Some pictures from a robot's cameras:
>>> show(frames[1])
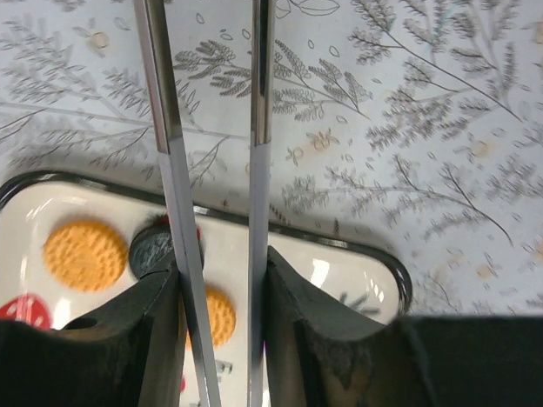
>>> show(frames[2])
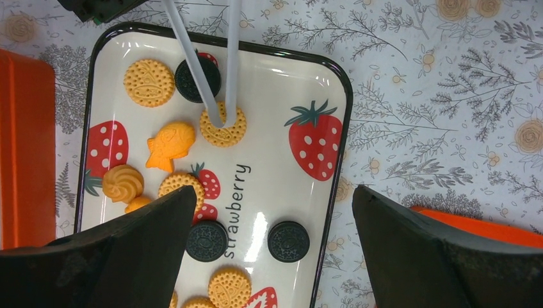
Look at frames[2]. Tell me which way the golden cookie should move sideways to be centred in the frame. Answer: Right
